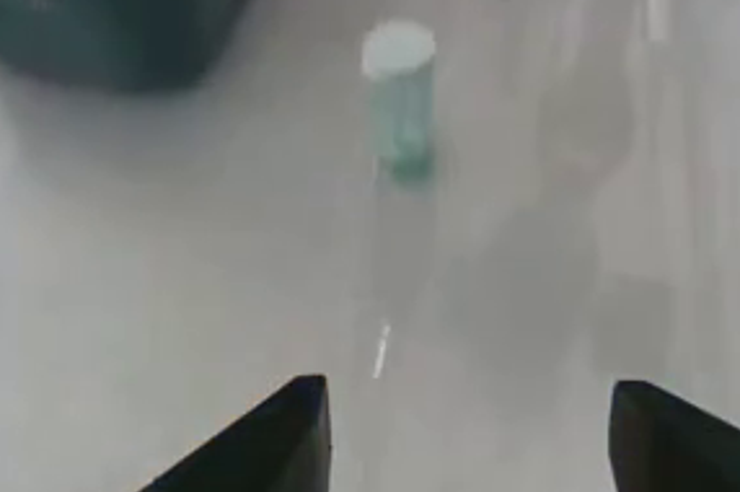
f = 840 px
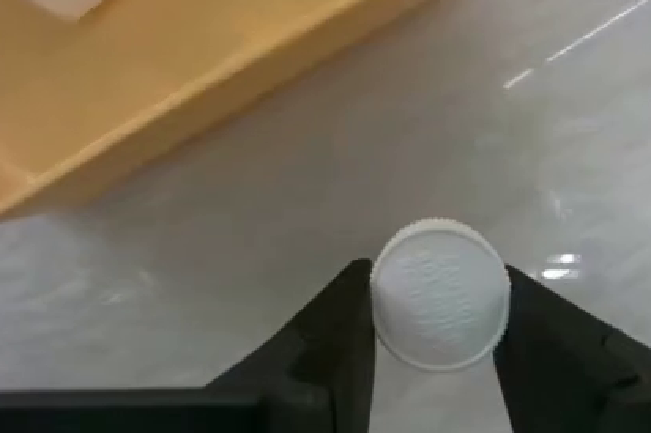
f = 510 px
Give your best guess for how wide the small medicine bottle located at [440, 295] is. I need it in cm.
2.4 centimeters

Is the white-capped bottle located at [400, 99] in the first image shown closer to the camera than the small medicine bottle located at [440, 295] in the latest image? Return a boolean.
False

